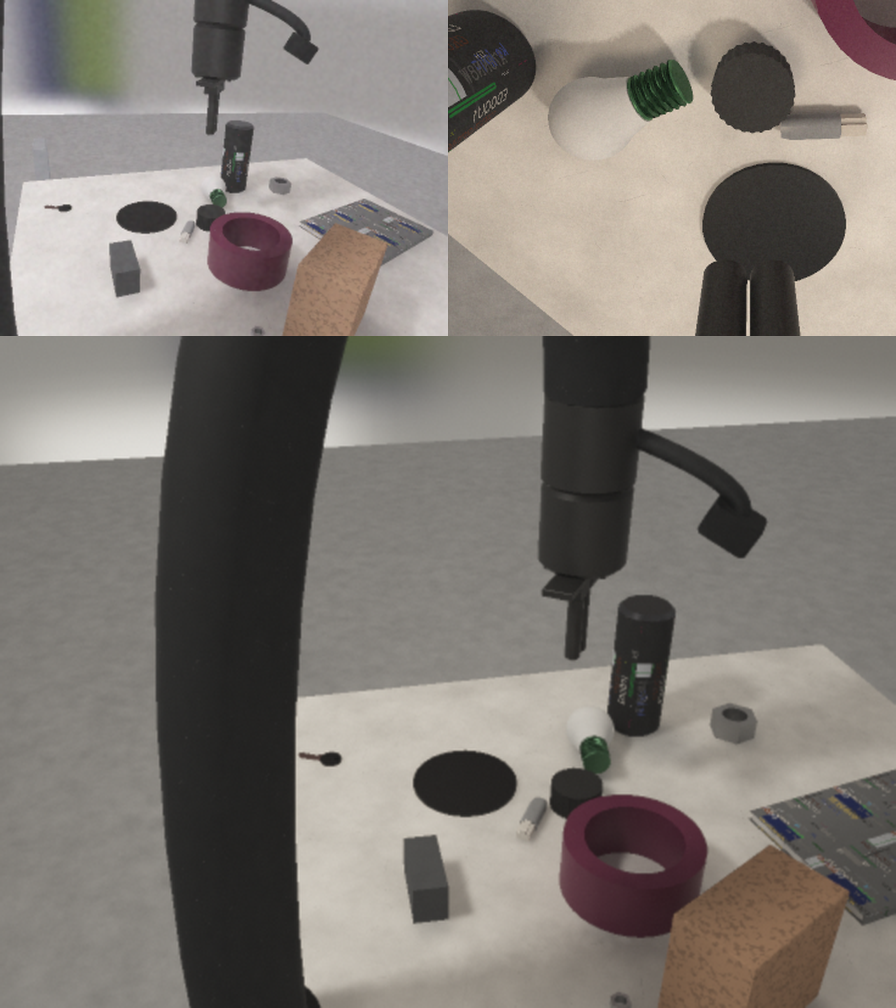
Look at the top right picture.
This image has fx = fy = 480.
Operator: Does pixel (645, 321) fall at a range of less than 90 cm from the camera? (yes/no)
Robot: yes
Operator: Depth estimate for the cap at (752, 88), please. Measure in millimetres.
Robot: About 246 mm.
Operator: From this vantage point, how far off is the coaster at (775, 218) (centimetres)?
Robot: Estimated at 30.7 cm.
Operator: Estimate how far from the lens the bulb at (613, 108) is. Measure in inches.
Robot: Around 9.9 in.
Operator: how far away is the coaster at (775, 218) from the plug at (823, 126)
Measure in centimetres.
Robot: approx 7.5 cm
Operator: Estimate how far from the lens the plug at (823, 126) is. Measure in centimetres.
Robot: It's roughly 26.2 cm from the lens.
